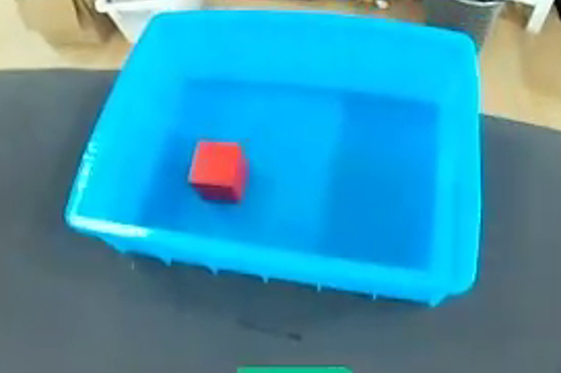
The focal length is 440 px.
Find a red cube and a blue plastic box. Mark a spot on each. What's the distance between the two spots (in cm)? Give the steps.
Red cube: at (219, 170), depth ≈ 26.7 cm
Blue plastic box: at (351, 112), depth ≈ 30.8 cm
Offset in the image plane ≈ 9.9 cm
Depth offset = 30.8 - 26.7 = 4.1 cm
Total distance = √(offset in the image plane² + depth offset²) = √(9.9² + 4.1²) = 10.7 cm
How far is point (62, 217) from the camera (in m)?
0.301
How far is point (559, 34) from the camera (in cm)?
124.4
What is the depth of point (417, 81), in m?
0.292
